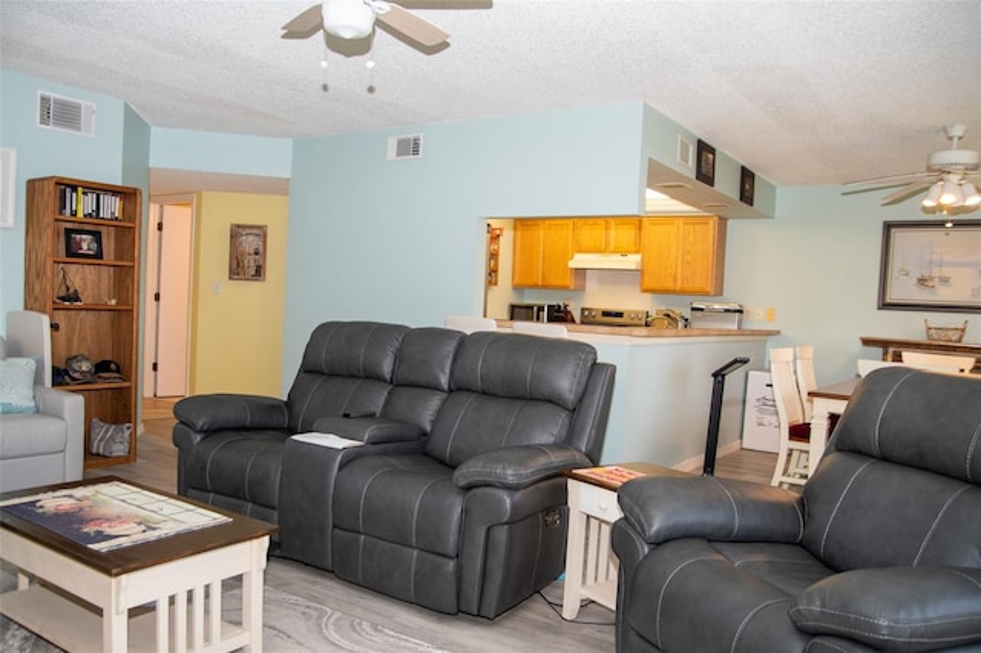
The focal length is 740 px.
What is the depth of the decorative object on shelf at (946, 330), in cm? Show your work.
Opposite edges: (924, 329), (966, 330)
True size ≈ 37.0 cm
Size in pixels = √((966 − 924)² + (330 − 329)²) = 42 px
Distance = focal length × true size ÷ size in pixels = 740 × 37.0 ÷ 42 = 651.9 cm
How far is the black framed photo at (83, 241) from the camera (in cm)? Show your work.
Opposite edges: (64, 244), (102, 244)
True size ≈ 25.7 cm
Size in pixels = 102 − 64 = 38 px
Distance = focal length × true size ÷ size in pixels = 740 × 25.7 ÷ 38 = 500.5 cm
